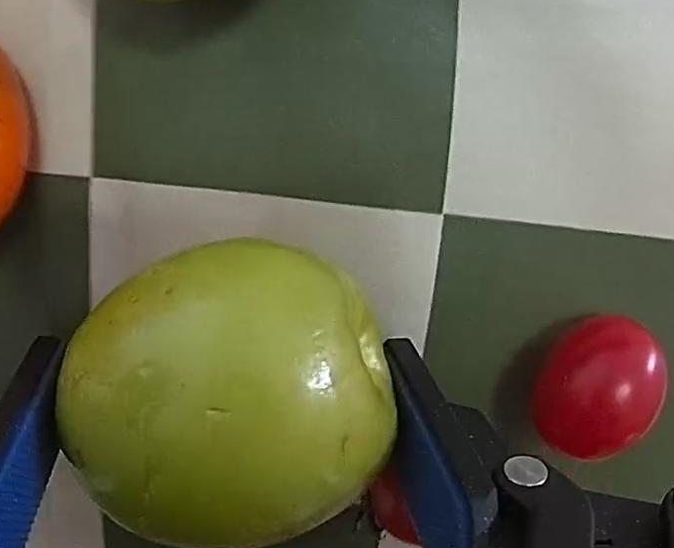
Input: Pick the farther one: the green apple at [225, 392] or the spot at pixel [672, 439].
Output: spot at pixel [672, 439]
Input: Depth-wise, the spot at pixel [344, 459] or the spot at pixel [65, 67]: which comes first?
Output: spot at pixel [344, 459]
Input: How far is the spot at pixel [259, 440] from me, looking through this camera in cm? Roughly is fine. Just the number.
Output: 8
